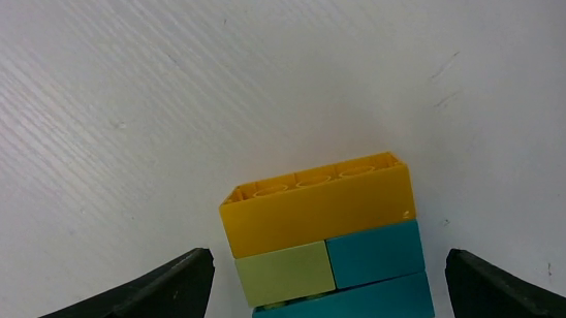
- If the short teal brick at column 384, row 253 and the yellow-green brick at column 290, row 274 exchange spots in this image, where does the short teal brick at column 384, row 253 sit relative to the yellow-green brick at column 290, row 274, left or right?
- left
- If the camera image were flipped horizontally, on which side of the yellow-green brick at column 290, row 274 would the short teal brick at column 384, row 253 appear, right or left?
- left
